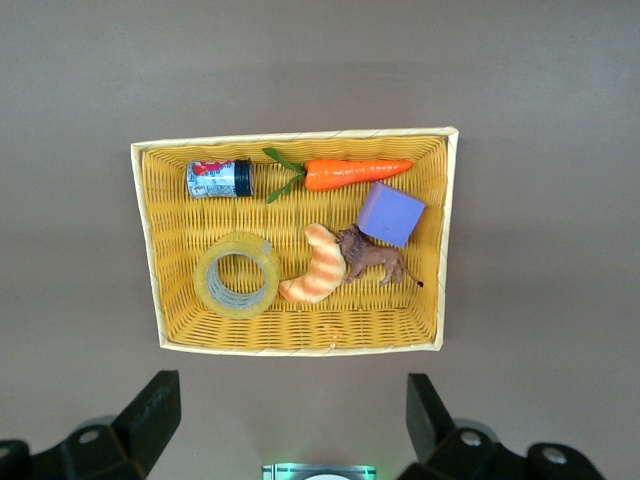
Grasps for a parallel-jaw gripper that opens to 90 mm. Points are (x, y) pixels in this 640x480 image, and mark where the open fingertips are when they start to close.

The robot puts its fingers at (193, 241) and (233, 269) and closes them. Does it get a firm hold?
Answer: Yes

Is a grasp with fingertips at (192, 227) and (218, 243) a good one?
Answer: No

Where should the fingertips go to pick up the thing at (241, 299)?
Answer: [[200, 248], [225, 265]]

